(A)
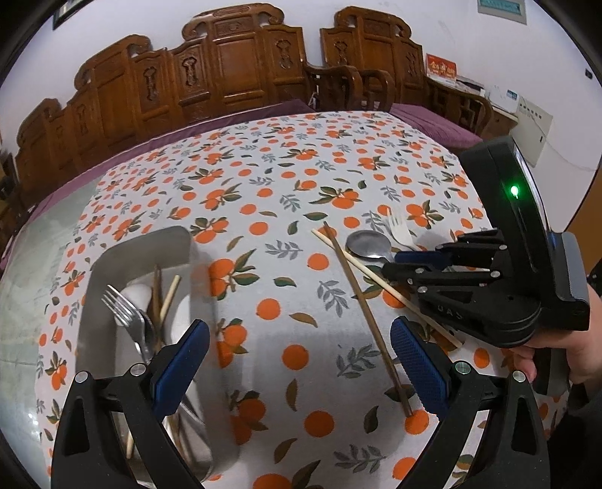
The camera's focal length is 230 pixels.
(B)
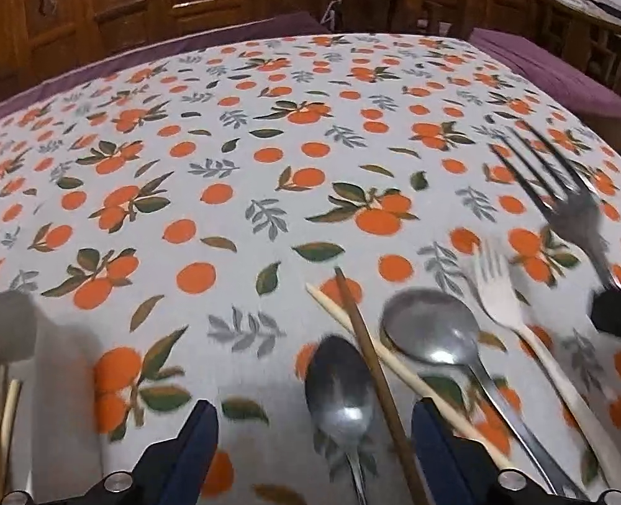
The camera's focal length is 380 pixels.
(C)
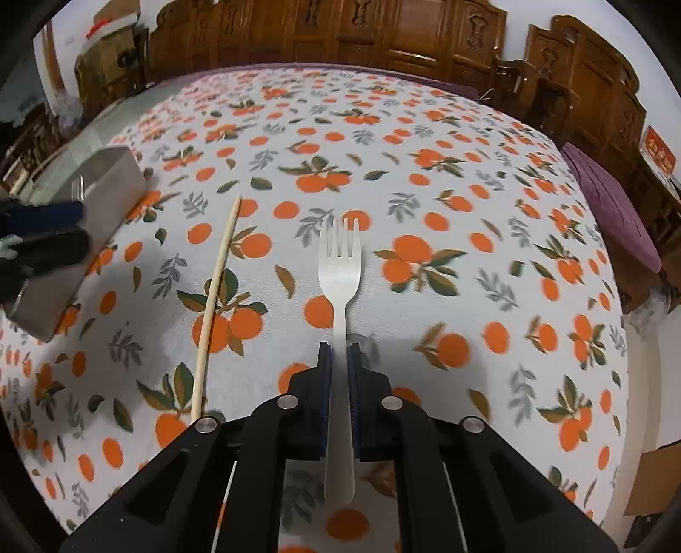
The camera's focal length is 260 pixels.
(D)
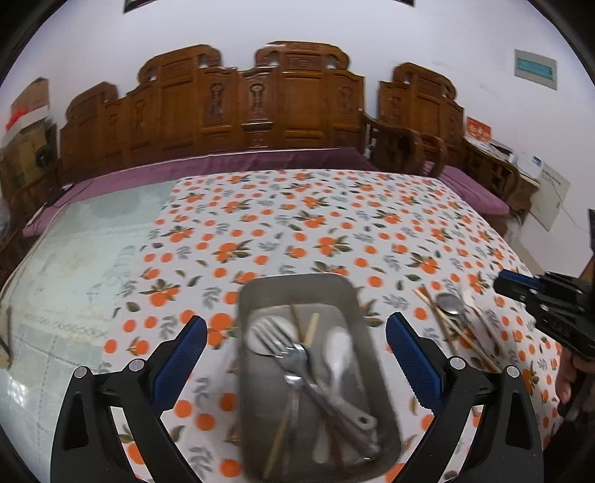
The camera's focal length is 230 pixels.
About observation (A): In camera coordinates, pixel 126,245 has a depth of 7.3 in.
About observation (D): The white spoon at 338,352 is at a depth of 8.4 in.
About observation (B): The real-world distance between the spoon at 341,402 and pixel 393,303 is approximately 2.5 in.
